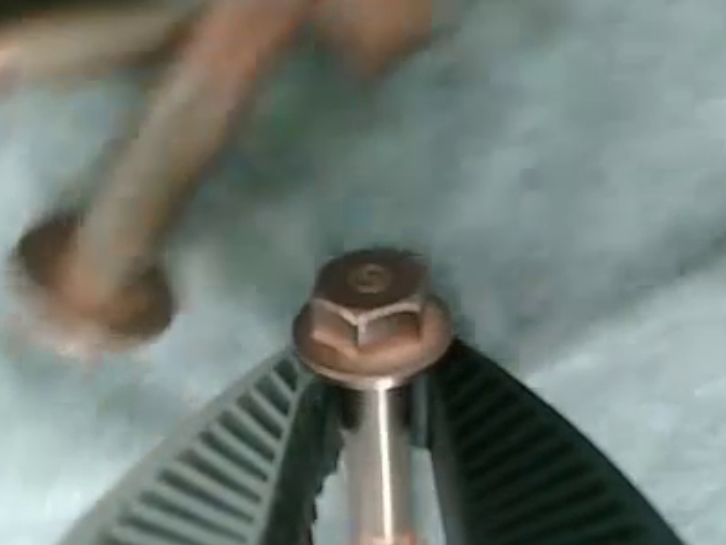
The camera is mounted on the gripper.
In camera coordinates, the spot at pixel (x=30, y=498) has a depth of 14 cm.
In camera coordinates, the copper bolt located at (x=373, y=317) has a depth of 11 cm.
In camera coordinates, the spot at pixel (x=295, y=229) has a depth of 11 cm.
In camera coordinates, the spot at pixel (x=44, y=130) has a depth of 11 cm.
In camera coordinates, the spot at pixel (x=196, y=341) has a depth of 12 cm.
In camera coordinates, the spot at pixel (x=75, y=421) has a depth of 14 cm.
